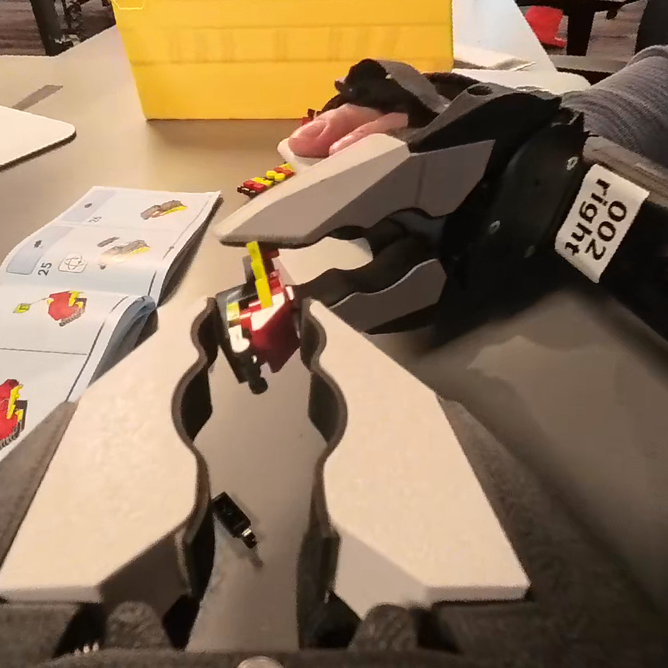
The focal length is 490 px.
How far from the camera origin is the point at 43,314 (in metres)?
0.220

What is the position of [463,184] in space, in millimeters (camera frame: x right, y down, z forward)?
(43, -52, 186)

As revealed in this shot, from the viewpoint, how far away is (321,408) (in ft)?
0.352

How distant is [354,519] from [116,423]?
0.045 metres

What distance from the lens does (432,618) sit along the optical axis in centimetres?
6.4

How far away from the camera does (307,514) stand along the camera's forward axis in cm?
18.1

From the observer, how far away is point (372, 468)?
0.267 feet

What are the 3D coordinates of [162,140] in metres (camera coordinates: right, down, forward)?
(-0.159, -0.174, 0.436)

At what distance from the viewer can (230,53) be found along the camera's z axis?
0.434m

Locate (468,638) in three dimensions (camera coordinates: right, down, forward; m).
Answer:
(0.015, 0.036, 0.060)

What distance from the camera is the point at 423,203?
17.7cm

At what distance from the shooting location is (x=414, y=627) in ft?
0.196

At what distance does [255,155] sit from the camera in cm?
41.9
